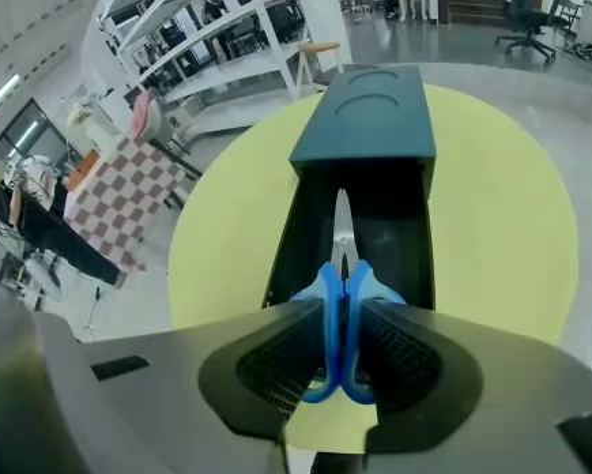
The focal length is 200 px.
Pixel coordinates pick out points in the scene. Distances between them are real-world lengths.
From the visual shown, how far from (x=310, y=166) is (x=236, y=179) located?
181mm

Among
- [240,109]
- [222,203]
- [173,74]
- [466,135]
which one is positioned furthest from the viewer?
[173,74]

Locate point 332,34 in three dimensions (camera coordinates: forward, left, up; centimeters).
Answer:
(104.5, -18.2, 147.6)

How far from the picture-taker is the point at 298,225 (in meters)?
0.191

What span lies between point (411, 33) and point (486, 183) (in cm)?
265.7

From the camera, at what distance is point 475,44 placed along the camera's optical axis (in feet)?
2.797

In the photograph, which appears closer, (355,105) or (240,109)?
(355,105)

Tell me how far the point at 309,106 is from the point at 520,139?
0.366 meters

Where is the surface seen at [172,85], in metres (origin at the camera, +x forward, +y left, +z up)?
(2.534, 2.076, 2.178)

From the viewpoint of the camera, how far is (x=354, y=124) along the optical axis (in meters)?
0.179

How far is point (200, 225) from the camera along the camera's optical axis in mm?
312

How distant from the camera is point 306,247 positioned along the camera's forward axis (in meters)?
0.207

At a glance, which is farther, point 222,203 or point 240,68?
point 240,68

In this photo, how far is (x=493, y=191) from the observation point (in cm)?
14.7

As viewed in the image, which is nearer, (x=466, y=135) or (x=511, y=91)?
(x=466, y=135)

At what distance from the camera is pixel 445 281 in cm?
14.6

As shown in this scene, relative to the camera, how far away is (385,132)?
0.157 m

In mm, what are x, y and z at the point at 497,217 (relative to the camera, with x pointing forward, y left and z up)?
(139, -194, 10)

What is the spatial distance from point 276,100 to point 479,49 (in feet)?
6.393

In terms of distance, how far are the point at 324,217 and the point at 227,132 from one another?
222.3 centimetres

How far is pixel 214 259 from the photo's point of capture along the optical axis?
271mm

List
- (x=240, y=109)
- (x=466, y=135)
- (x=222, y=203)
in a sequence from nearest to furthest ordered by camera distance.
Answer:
(x=466, y=135), (x=222, y=203), (x=240, y=109)

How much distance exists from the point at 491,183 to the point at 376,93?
17.6cm
